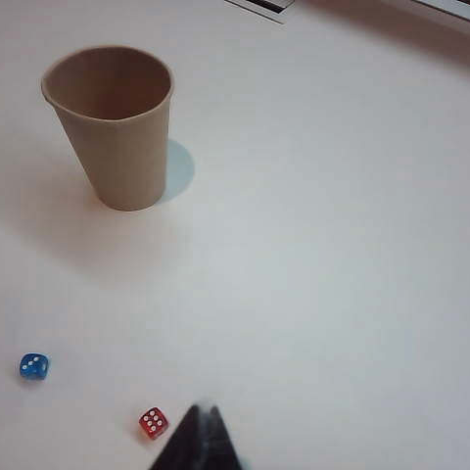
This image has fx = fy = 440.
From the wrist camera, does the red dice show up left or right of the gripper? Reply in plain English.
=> Aligning the TCP with the red dice requires a shift to the left.
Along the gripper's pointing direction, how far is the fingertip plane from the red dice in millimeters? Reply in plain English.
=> Ignoring sideways offset, the red dice is ahead of the fingertips along the gripper's pointing direction by 86 mm.
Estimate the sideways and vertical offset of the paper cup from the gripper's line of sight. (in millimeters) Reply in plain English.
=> Lining up the fingers on the paper cup means moving them 69 mm left and 1 mm up.
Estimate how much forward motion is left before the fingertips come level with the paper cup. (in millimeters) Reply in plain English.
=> The gripper's remaining advance to be level with the paper cup is 185 mm.
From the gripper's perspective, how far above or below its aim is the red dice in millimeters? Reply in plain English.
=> Seen from the wrist camera, the red dice sits off the gripper axis vertically, at 127 mm down.
